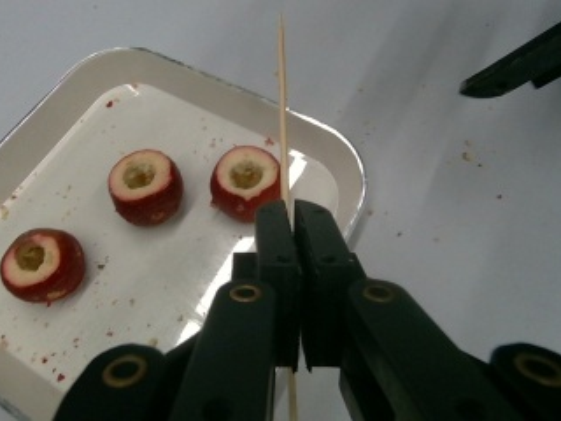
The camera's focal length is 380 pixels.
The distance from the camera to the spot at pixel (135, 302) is 148 mm.
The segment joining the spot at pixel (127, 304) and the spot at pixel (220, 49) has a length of 143 mm.
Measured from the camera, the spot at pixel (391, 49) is 211 mm away.
